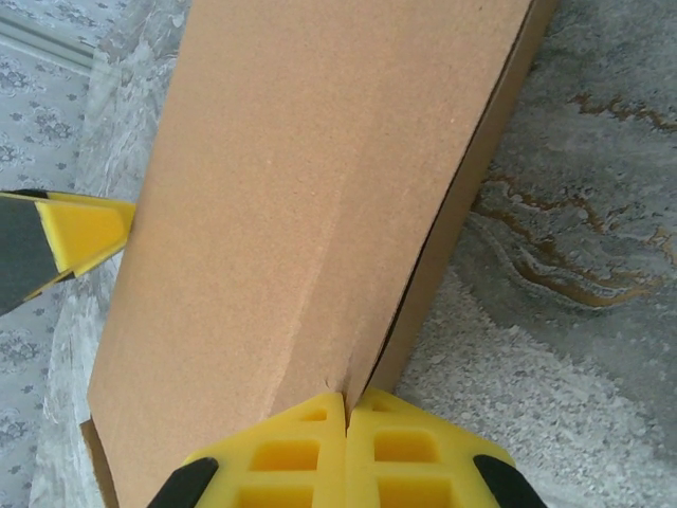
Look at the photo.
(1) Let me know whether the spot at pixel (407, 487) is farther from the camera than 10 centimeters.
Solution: No
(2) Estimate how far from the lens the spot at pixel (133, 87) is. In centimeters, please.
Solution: 45.4 centimeters
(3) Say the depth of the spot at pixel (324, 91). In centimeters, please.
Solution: 12.5 centimeters
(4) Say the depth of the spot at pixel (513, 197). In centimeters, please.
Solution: 13.4 centimeters
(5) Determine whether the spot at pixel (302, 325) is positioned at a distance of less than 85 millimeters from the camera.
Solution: No
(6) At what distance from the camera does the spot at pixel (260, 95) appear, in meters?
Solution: 0.154 meters
